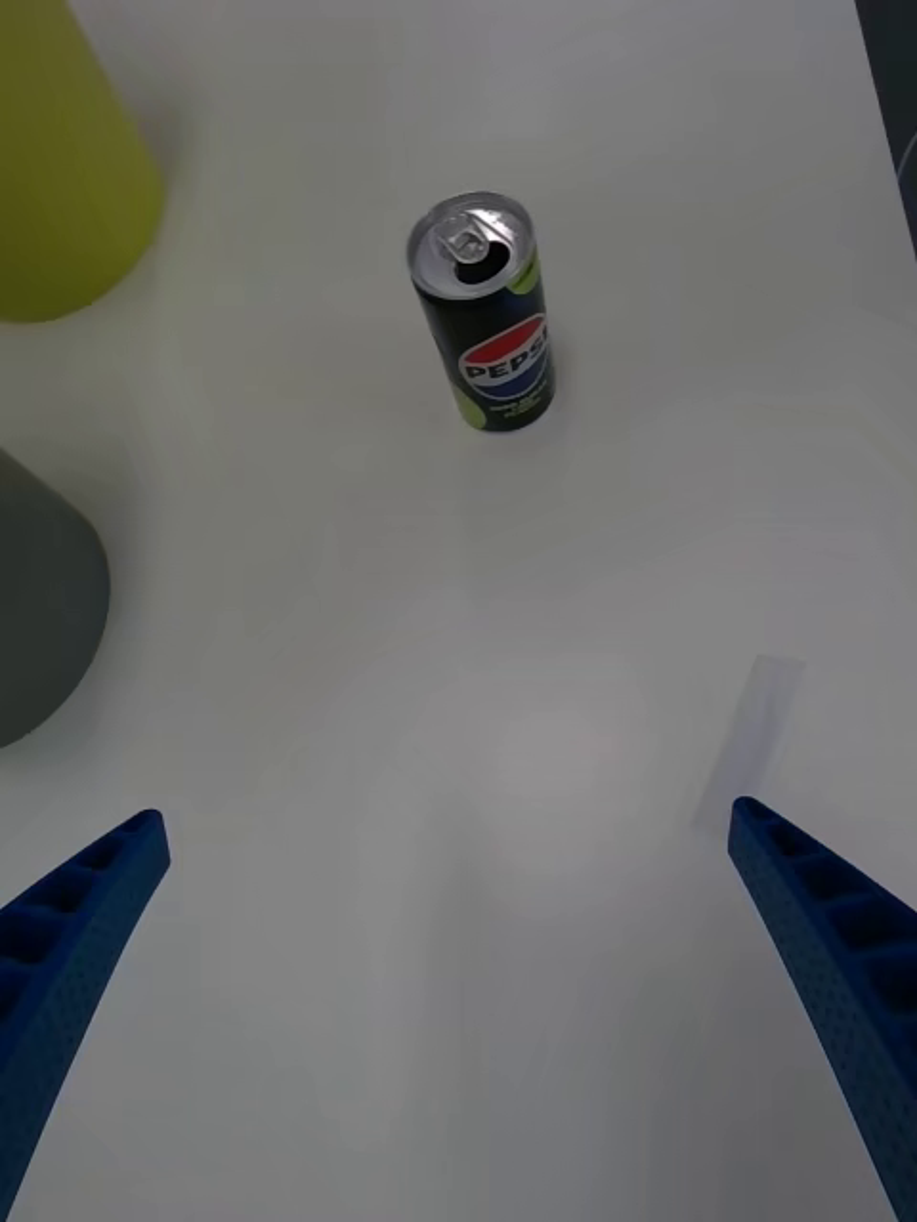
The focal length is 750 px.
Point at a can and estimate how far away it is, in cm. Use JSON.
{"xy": [486, 317], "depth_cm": 30.1}
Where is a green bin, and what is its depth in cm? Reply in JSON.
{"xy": [58, 165], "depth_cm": 40.7}
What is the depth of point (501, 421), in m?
0.373
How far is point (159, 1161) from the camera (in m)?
0.319
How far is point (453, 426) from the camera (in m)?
0.392
